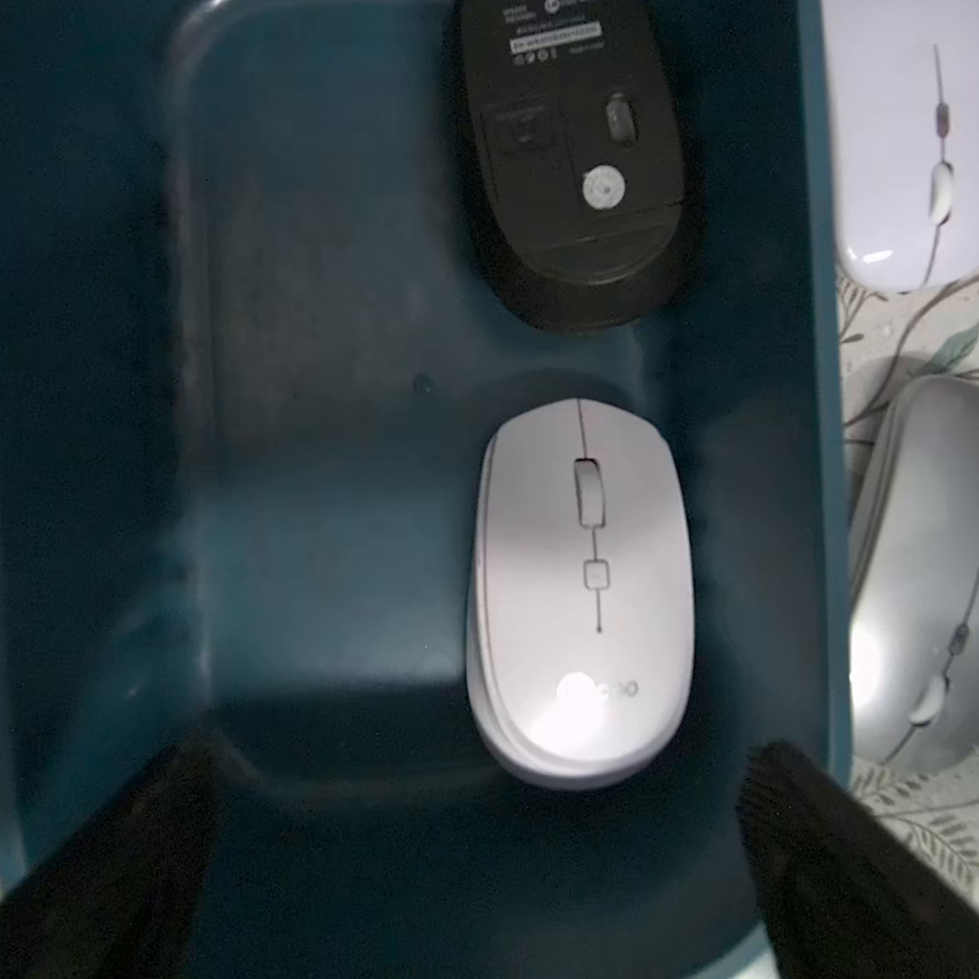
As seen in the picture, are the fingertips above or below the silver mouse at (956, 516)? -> below
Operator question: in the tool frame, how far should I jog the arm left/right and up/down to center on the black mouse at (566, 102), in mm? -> right: 23mm; up: 84mm
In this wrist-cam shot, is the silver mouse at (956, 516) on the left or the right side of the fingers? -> right
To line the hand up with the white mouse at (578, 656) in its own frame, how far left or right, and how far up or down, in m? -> right: 0.027m; down: 0.030m
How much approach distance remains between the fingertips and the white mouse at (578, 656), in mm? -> roughly 50mm
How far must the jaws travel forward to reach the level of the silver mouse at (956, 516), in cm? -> roughly 8.1cm
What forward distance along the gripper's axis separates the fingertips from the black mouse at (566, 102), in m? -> roughly 0.105m
